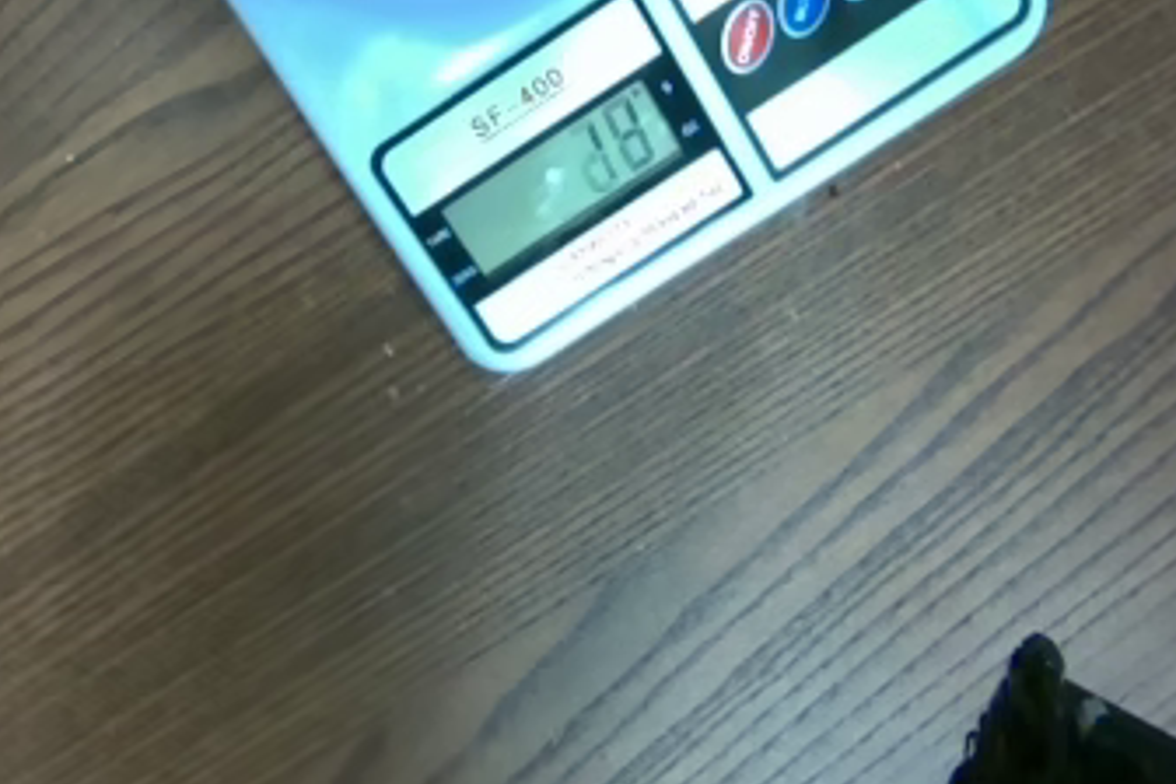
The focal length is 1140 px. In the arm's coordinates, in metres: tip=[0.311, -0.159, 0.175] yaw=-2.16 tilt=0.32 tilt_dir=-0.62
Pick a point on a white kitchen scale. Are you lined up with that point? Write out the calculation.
White kitchen scale: at (586, 92)
Where the gripper would land: (443, 352)
Offset right in the image ≈ 0.031 m
Offset up in the image ≈ 0.062 m
Image right, in the arm's axes = (cos(yaw), sin(yaw)) = (cos(-2.16), sin(-2.16)) = (-0.556, -0.831)
Image up, in the arm's axes = (-sin(yaw), cos(yaw)) = (0.831, -0.556)
Move = offset right · image right + offset up · image up = 0.031 · (-0.556, -0.831) + 0.062 · (0.831, -0.556) = (0.034, -0.060) m
Target = tip + move = (0.311, -0.159) + (0.034, -0.060) = (0.345, -0.219) m
Length of the move = √(0.034² + (-0.060)²) = 0.069 m
Lined up (within 0.02 m)? 0.069 ≥ 0.02, so no
